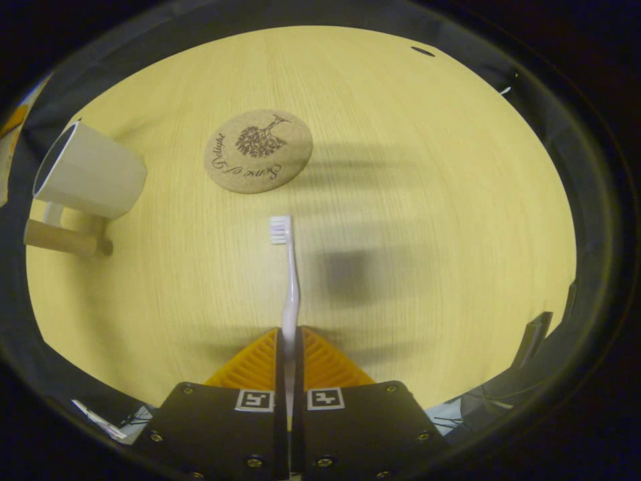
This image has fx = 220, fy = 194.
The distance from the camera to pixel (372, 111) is 0.191 m.
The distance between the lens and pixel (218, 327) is 0.154 m.
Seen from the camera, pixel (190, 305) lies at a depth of 0.157 m.
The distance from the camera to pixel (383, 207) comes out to 0.173 m.
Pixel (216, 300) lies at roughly 0.158 m from the camera.
